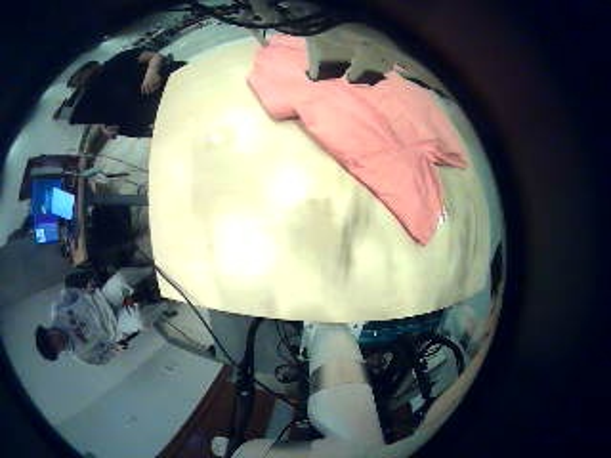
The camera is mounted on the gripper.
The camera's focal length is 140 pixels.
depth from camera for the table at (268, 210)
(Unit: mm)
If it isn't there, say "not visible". It's about 222 millimetres away.
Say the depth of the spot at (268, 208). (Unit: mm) The spot at (268, 208) sits about 221 millimetres away.
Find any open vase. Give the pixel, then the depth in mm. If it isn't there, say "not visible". not visible
